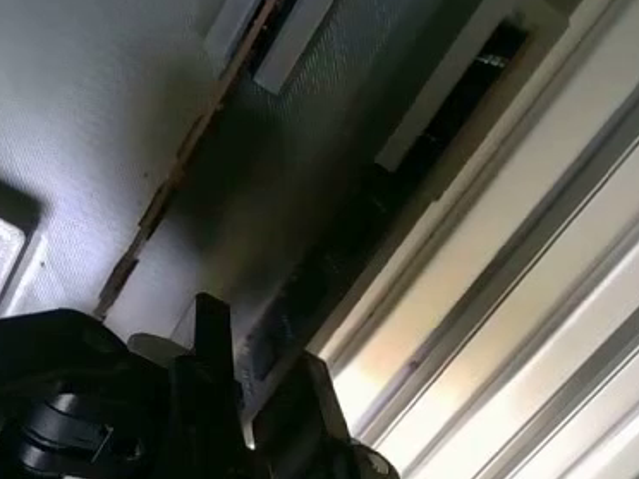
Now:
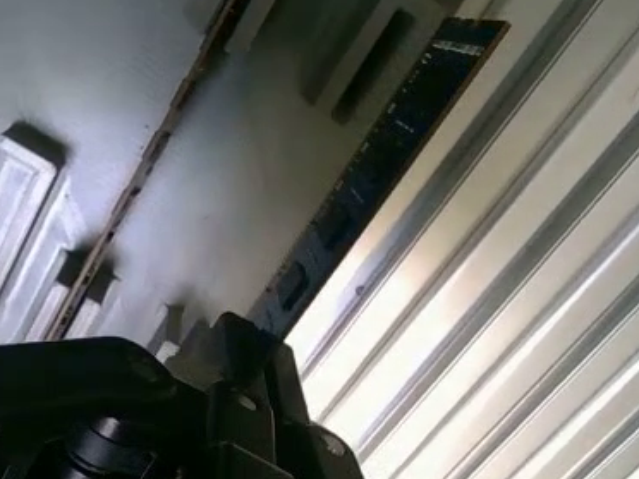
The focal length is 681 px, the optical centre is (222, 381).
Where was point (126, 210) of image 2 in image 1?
[121, 287]
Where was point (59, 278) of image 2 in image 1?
hidden
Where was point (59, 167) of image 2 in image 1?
[30, 231]
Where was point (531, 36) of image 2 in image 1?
out of view
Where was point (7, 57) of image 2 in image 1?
out of view
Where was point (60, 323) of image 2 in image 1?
hidden
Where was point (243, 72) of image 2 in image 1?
[275, 108]
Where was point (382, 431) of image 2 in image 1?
out of view
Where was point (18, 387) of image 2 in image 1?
on the gripper
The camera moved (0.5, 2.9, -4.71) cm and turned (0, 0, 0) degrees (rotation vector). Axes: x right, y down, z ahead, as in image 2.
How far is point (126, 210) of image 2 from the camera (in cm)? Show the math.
Match in image 1: (121, 287)
Lens distortion: small
Corrected for the turn = (121, 287) rotated by (0, 0, 0) degrees = (121, 287)
Shift in y = 287 − 210 = 77 px
Pixels from centre = 287 − 381 = -94 px
Depth = (focal length × move down − pixels from centre × move ahead) ÷ shift = (681 × 2.9 − (-94) × (-4.71)) ÷ 77 = (1974.9 − 442.74) ÷ 77 = 1532.16 ÷ 77 = 19.9 cm
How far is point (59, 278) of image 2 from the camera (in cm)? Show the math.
Match in image 1: hidden, so can't triangulate
Estimated depth ≈ 20.2 cm
